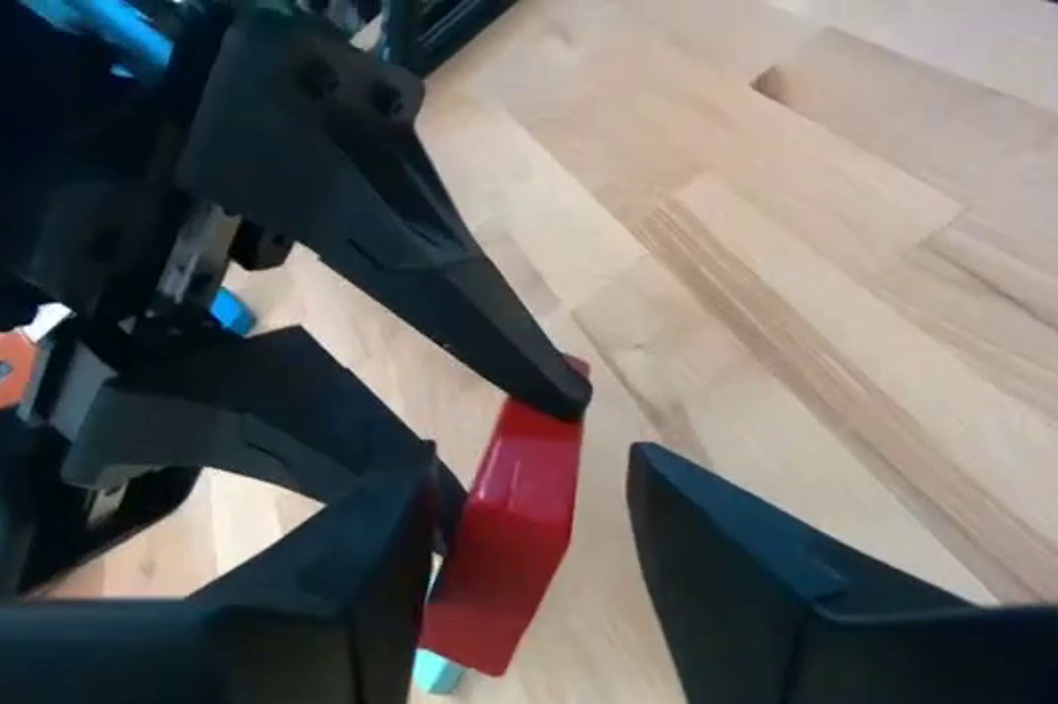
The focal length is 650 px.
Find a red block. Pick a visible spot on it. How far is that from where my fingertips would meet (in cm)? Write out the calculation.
Where the fingertips would meet: pixel (540, 477), depth ≈ 11.0 cm
Red block: pixel (500, 567), depth ≈ 9.3 cm
Forward = object depth − fingertip depth = 9.3 − 11.0 = -1.7 cm
Right of the fingertips ≈ -0.7 cm
Down from the fingertips ≈ 1.0 cm
Straight-line distance = √(forward² + right² + down²) = √((-1.7)² + (-0.7)² + 1.0²) = 2.1 cm
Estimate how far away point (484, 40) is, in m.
0.494
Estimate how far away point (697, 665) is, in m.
0.083
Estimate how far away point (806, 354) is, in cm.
23.8
